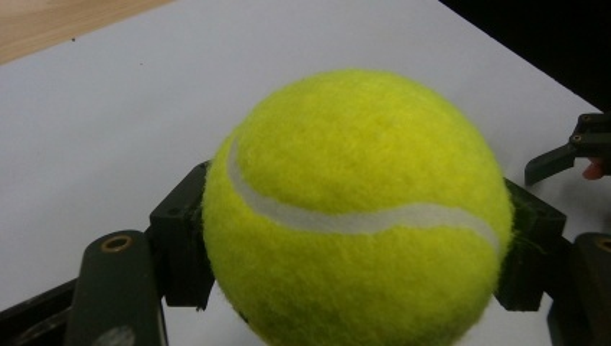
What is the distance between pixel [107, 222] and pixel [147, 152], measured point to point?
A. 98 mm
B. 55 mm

B

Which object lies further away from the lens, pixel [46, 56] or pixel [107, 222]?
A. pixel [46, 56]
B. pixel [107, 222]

A

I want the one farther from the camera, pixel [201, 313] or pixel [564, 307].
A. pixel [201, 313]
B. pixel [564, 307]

A

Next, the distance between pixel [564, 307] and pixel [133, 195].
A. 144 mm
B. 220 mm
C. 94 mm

B

